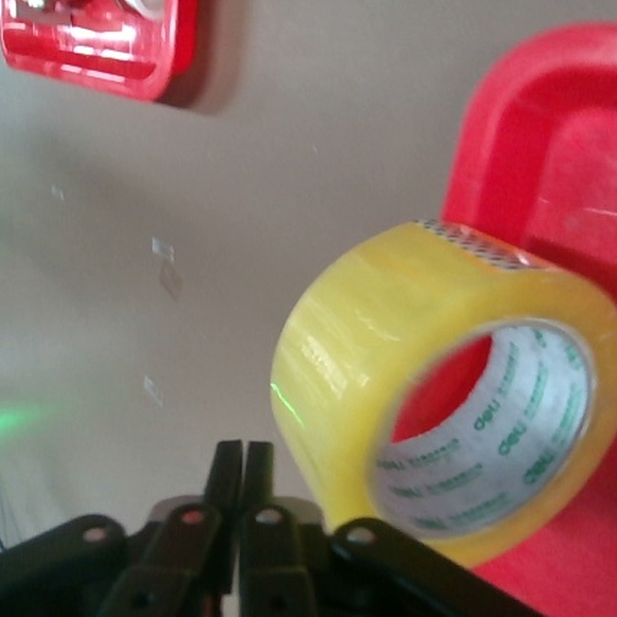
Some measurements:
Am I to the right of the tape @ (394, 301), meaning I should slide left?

nope

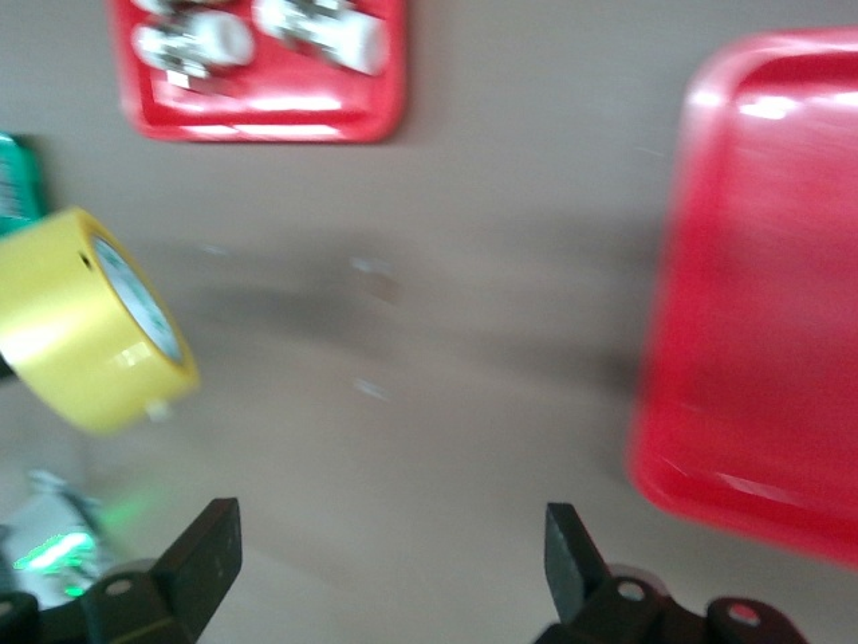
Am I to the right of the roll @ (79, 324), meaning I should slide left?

yep

